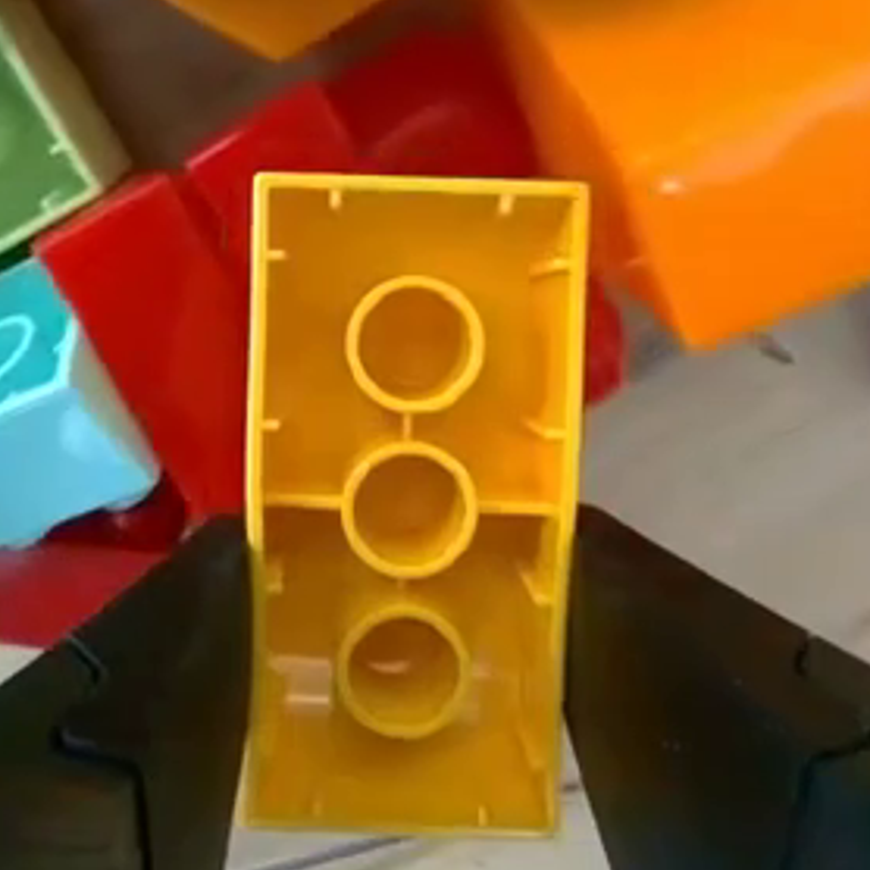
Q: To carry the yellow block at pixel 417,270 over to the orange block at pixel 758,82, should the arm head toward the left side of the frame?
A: no
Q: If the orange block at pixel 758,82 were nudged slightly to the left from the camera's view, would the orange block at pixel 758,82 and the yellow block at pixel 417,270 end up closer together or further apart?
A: closer together
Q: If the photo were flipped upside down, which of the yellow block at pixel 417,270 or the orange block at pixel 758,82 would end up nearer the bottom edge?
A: the orange block
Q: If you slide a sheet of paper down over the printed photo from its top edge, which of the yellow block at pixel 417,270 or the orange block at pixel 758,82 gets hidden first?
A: the orange block
